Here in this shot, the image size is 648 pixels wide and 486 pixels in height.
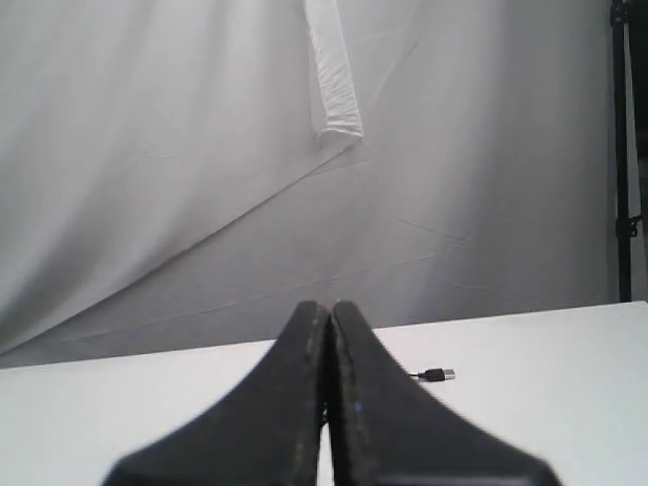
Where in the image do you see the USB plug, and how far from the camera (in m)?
(438, 375), 0.603 m

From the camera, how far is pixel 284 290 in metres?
1.217

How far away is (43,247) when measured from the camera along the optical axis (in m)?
1.162

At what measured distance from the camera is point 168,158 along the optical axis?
1114 mm

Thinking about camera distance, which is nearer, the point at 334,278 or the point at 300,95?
the point at 300,95

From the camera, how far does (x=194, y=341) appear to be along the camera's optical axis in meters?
1.255

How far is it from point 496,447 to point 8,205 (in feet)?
4.231

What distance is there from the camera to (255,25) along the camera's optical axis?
1.027 m

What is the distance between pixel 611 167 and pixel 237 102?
805 millimetres

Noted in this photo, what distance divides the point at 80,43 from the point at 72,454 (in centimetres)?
80.6

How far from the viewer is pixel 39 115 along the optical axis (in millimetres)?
1072

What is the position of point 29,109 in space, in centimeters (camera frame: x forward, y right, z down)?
(106.8, -61.2, -27.8)

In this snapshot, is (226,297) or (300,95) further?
(226,297)

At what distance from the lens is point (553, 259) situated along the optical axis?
1164 mm

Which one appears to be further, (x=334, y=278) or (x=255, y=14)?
(x=334, y=278)

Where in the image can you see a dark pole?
(621, 148)

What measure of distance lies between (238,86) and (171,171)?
0.776ft

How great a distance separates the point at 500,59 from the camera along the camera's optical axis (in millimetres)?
1050

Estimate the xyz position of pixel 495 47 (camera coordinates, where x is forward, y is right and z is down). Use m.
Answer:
(1.043, 0.348, -0.397)
